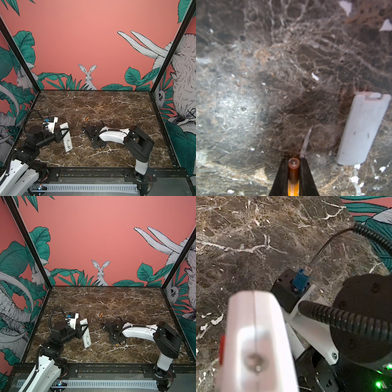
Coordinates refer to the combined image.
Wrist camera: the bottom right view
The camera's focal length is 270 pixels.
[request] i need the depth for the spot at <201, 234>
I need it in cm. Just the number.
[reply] 37.2
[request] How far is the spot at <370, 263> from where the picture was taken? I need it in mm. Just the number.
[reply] 710
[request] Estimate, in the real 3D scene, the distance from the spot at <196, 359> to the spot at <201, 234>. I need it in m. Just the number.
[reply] 0.169
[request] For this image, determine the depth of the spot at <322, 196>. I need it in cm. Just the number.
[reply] 71.4
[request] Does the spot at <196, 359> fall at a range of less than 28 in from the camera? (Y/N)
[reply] Y
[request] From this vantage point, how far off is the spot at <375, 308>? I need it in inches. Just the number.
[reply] 7.5
